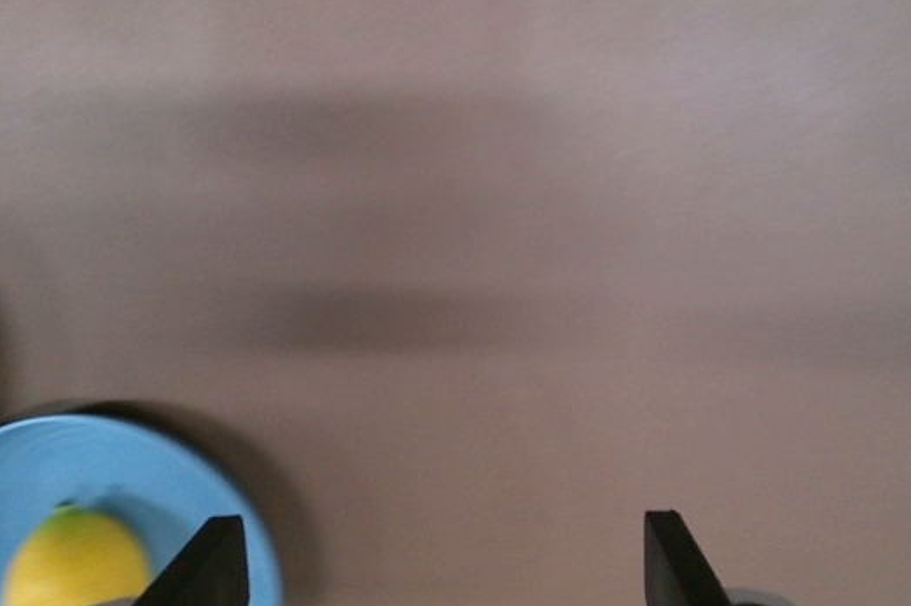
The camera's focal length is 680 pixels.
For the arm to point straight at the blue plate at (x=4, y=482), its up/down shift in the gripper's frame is 3 in down.
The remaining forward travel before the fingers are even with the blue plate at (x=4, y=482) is 8 in.
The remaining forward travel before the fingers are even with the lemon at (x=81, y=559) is 7 in.
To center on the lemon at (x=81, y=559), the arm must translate left.
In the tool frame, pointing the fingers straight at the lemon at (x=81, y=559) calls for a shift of 8 in left and 4 in down.
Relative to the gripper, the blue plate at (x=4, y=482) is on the left.
